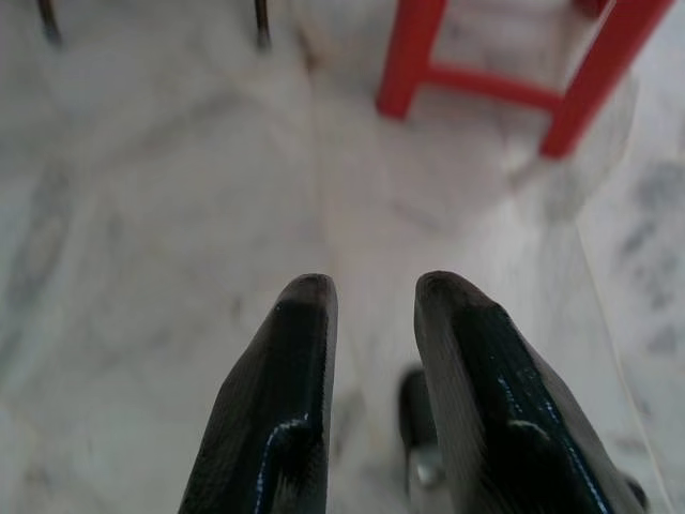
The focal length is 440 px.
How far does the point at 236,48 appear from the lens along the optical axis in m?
0.848

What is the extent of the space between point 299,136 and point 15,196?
548mm

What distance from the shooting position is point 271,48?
0.843m

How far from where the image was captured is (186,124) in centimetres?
82.0

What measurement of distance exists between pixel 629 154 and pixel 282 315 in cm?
84.2

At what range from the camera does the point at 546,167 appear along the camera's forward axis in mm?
741

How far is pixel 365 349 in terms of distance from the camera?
25.14 inches

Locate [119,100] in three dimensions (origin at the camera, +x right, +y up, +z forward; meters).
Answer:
(-0.437, 0.304, 0.839)

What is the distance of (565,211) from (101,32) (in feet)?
3.117

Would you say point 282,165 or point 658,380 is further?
point 282,165

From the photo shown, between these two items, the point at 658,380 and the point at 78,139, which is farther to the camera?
the point at 78,139

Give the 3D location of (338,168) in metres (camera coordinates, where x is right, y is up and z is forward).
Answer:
(-0.011, 0.159, 0.783)

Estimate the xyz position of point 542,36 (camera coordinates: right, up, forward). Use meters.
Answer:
(0.375, 0.418, 0.819)

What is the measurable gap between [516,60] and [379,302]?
21.13 inches

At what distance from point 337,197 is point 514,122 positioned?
348 millimetres

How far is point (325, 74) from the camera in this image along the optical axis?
32.49 inches

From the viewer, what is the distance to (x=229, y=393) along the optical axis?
66 millimetres

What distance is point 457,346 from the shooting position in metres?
0.071

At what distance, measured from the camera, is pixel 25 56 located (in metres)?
0.876

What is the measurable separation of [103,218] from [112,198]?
0.041 m

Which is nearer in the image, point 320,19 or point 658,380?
point 658,380
